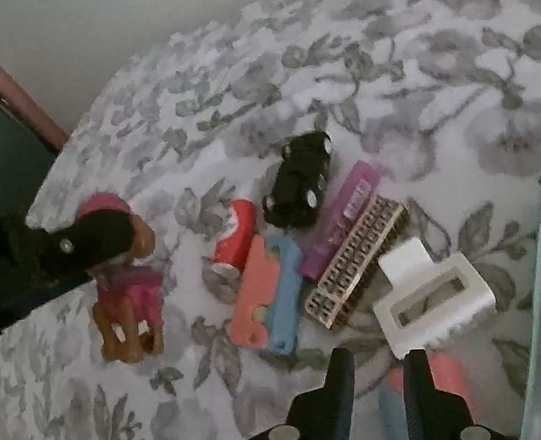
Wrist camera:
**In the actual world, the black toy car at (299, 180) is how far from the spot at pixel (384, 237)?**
2.7 inches

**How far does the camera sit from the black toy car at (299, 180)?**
9.6 inches

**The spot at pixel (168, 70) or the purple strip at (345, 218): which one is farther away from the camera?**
The spot at pixel (168, 70)

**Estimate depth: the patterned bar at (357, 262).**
8.0 inches

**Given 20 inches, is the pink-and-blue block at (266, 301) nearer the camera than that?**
Yes

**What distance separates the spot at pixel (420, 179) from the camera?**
8.9 inches

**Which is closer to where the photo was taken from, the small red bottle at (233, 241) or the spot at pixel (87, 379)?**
The small red bottle at (233, 241)

